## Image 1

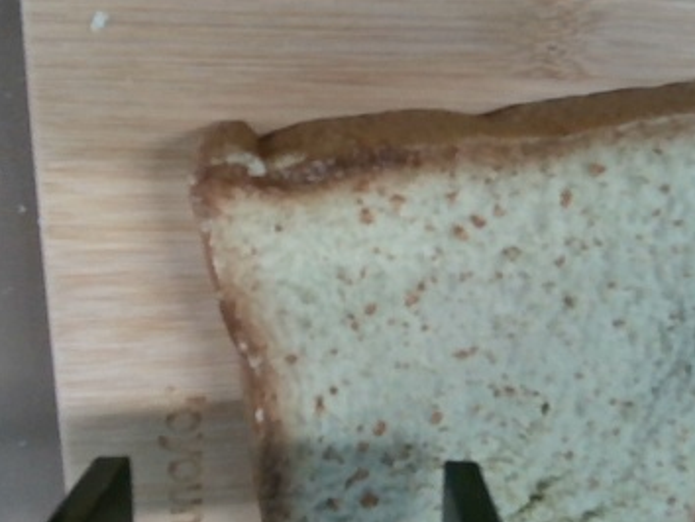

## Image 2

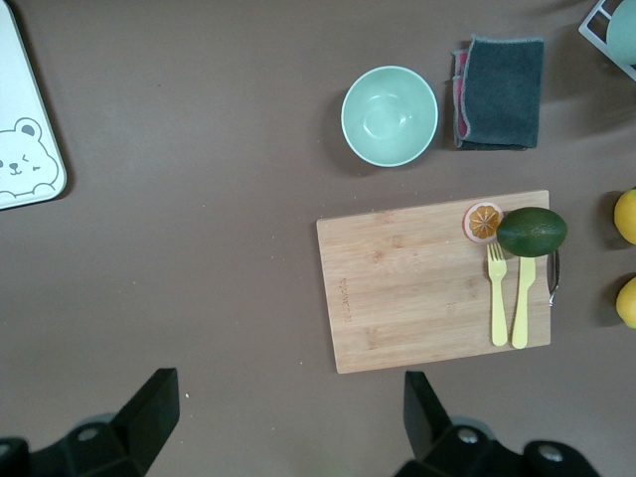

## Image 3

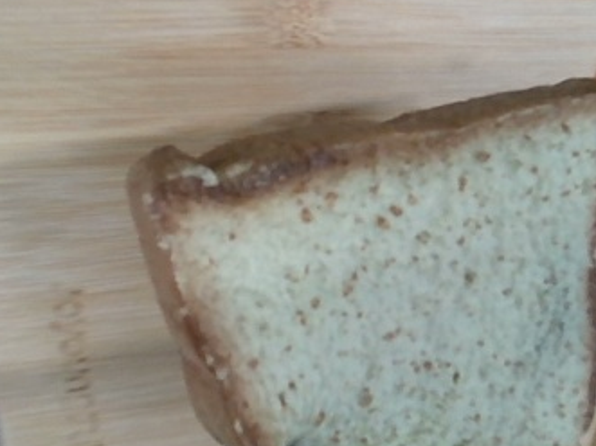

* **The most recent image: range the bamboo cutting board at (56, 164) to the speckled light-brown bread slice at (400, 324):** 11.0 centimetres
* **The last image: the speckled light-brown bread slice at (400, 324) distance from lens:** 15.5 centimetres
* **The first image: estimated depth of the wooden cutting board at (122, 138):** 14.1 centimetres
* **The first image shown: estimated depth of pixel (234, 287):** 13.8 centimetres
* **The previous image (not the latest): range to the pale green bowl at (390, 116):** 51.2 centimetres
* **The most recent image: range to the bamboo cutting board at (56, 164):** 20.1 centimetres
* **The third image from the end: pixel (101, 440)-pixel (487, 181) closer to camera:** pixel (487, 181)
